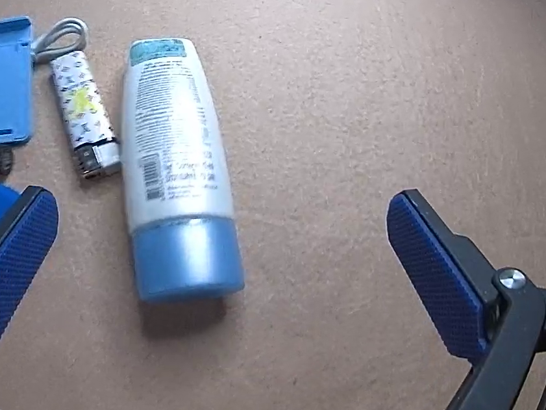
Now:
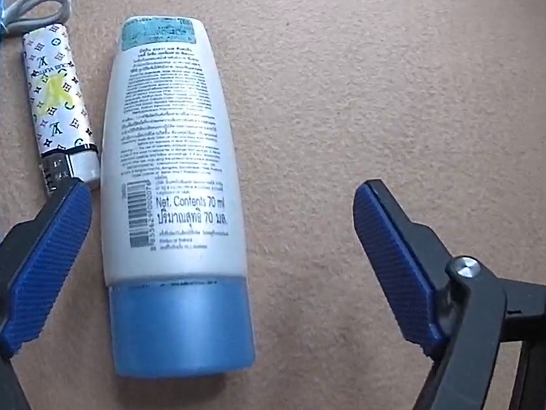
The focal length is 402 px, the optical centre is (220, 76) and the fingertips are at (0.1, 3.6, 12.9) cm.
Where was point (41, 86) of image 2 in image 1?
[70, 98]
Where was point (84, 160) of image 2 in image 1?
[107, 149]
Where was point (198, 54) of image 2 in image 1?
[189, 65]
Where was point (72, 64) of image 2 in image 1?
[92, 80]
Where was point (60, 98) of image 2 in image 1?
[86, 106]
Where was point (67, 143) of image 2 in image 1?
[94, 138]
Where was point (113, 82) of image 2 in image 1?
[126, 90]
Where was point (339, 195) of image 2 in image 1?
[307, 164]
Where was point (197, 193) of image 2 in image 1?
[193, 160]
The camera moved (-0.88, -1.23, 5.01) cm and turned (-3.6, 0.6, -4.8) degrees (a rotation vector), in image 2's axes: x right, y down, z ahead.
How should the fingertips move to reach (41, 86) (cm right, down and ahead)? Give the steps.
Same point in image 1: (70, 98)
Lens distortion: large, but it mostly cancels out here
Without the rotation = (70, 98) rotated by (3.6, -0.6, 4.8) degrees = (65, 60)
Disparity in y = 60 - 86 = -26 px
Pixels from centre = 60 - 76 = -16 px
Depth = (focal length * move down - pixels from centre * move ahead) / disparity = (402 * (-1.23) - (-16) * 5.01) / (-26) = (-494.46 - (-80.16)) / (-26) = -414.3 / (-26) = 15.9 cm
Right of the camera ≈ -7.6 cm
Down from the camera ≈ 0.4 cm
From the fingertips = (right, down, depth) - fingertips = (-7.6, 0.4, 15.9) - (0.1, 3.6, 12.9) = (-7.7, -3.2, 3.0) cm
Would closing now pinch that exact spot? no
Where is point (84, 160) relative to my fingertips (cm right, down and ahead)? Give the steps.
Same point in image 1: (107, 149)
Lens distortion: small
Without the rotation = (107, 149) rotated by (3.6, -0.6, 4.8) degrees = (99, 114)
Disparity in y = 114 - 160 = -46 px
Pixels from centre = 114 - 76 = 38 px
Depth = (focal length * move down - pixels from centre * move ahead) / disparity = (402 * (-1.23) - 38 * 5.01) / (-46) = (-494.46 - 190.38) / (-46) = -684.84 / (-46) = 14.9 cm
Right of the camera ≈ -5.3 cm
Down from the camera ≈ 3.3 cm
From the fingertips = (right, down, depth) - fingertips = (-5.3, 3.3, 14.9) - (0.1, 3.6, 12.9) = (-5.4, -0.3, 2.0) cm
Would closing now pinch that exact spot? no
